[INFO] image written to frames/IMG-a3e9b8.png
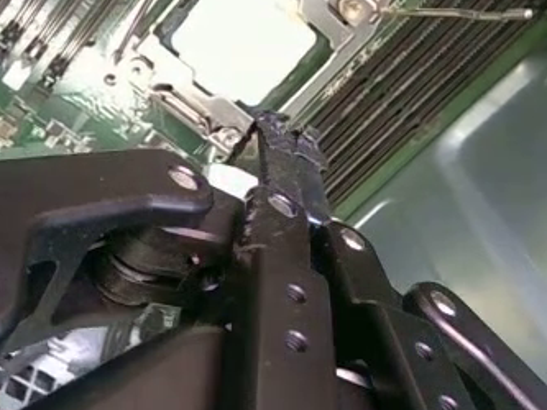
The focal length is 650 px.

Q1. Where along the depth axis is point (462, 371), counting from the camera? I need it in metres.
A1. roughly 0.110 m

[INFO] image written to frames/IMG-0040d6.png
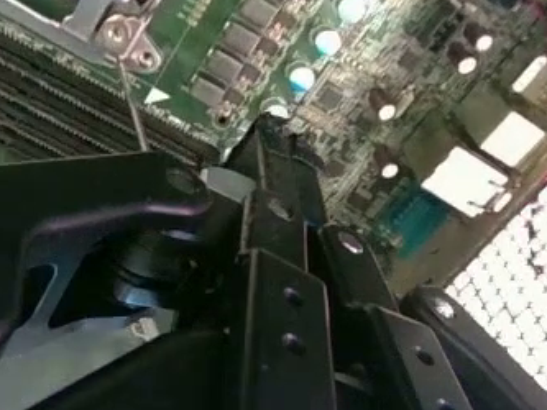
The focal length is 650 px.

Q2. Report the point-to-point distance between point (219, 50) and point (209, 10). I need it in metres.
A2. roughly 0.012 m

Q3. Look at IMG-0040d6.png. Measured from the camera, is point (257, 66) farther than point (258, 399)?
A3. yes

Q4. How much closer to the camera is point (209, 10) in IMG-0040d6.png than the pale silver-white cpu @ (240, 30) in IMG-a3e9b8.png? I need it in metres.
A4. 0.037 m

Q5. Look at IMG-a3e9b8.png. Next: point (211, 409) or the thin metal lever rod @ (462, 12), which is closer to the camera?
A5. point (211, 409)

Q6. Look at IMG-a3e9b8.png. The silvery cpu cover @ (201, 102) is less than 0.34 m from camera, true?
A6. yes

